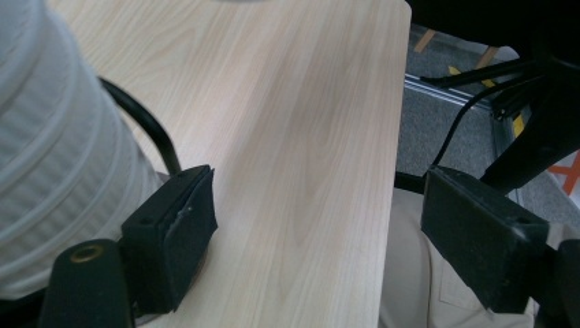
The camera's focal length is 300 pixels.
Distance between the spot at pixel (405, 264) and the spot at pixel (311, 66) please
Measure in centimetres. 24.2 centimetres
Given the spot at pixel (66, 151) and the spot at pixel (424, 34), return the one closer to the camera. the spot at pixel (66, 151)
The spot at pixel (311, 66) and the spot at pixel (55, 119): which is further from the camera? the spot at pixel (311, 66)
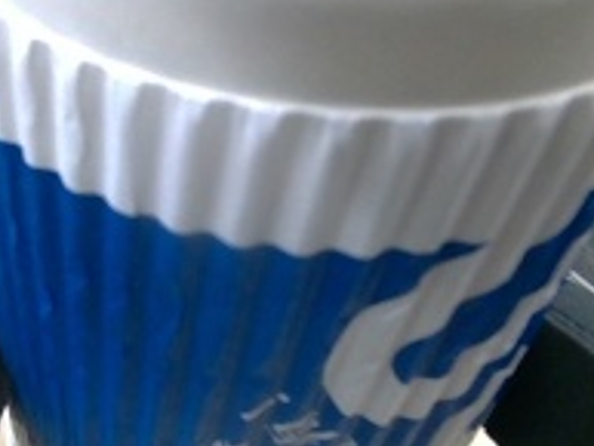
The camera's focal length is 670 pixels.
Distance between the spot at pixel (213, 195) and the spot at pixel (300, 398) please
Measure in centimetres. 2.2 centimetres
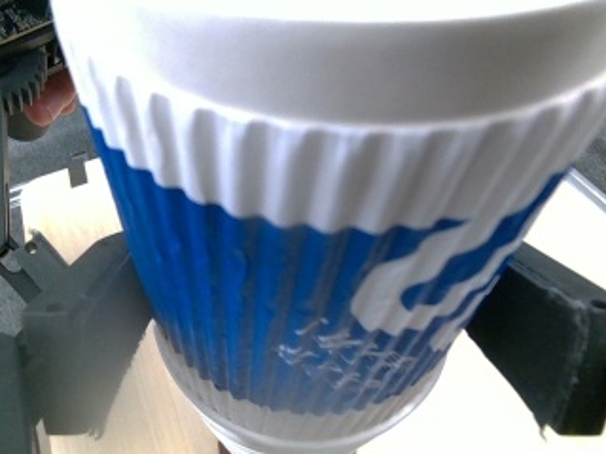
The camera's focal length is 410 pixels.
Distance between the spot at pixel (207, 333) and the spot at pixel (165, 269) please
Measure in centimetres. 1.3 centimetres
